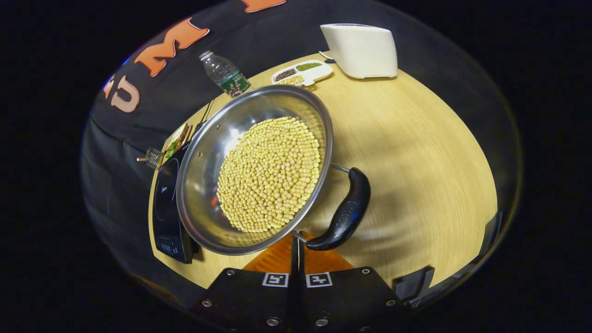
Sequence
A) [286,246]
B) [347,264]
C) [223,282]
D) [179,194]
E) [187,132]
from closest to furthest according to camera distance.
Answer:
[223,282]
[347,264]
[286,246]
[179,194]
[187,132]

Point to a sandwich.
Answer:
[178, 138]

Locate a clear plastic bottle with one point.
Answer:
(225, 74)

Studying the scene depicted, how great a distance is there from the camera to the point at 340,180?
170mm

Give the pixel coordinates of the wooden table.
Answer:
(407, 138)

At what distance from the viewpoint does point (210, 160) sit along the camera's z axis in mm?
230

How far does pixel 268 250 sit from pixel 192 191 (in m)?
0.174

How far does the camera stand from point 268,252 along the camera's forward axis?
99 millimetres

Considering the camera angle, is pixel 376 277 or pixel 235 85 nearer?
pixel 376 277

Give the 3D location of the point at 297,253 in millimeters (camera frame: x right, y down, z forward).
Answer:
(3, 59, 99)

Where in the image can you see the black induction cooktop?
(166, 203)

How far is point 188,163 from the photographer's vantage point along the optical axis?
204mm

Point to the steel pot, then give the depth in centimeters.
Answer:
(207, 152), 22.6 centimeters

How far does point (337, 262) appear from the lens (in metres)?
0.084

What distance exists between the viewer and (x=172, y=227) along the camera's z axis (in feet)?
0.668

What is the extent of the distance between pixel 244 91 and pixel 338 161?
27.3 centimetres

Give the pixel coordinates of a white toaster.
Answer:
[360, 48]

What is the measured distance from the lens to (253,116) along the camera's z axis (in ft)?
0.717

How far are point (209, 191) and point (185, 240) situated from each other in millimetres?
113

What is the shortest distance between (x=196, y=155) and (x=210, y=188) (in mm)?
67

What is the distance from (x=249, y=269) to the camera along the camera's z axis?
0.076 meters

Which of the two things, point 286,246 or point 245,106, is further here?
point 245,106

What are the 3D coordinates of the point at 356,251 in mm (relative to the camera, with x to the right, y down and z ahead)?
(67, 84, 134)
